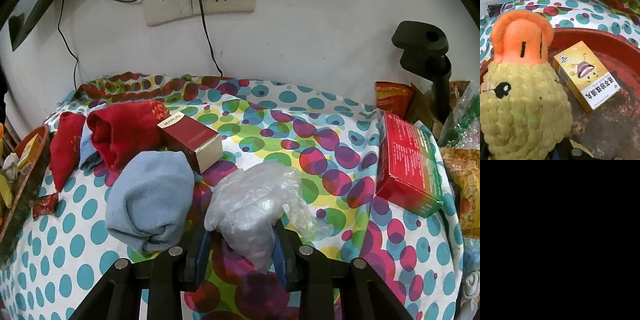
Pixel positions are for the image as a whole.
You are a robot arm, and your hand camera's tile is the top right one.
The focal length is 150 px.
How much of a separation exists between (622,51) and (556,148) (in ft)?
0.606

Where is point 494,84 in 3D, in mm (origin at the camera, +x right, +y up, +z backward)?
(-37, -2, -78)

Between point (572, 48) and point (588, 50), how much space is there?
0.078 ft

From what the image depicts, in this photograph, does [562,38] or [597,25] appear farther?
[597,25]

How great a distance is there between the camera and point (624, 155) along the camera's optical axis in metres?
0.173

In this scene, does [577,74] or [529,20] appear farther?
[577,74]

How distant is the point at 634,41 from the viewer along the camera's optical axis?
0.830ft

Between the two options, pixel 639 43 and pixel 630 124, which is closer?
pixel 630 124

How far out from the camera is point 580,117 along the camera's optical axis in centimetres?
19.0

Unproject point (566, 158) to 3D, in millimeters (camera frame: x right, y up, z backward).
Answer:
(6, -44, -75)

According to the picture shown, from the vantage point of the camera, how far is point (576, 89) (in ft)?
0.591

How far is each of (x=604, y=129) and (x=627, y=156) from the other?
5.7cm

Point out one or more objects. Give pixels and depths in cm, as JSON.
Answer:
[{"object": "round red basin", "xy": [615, 44], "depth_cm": 20.9}, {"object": "yellow carton", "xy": [586, 75], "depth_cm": 18.2}, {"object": "yellow-green plush duck", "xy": [522, 110], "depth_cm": 7.3}]

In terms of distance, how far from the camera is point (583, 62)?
189mm

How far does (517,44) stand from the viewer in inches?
3.50

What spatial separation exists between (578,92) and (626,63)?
107 millimetres

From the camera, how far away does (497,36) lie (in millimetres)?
88

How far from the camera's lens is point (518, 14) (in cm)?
9.1
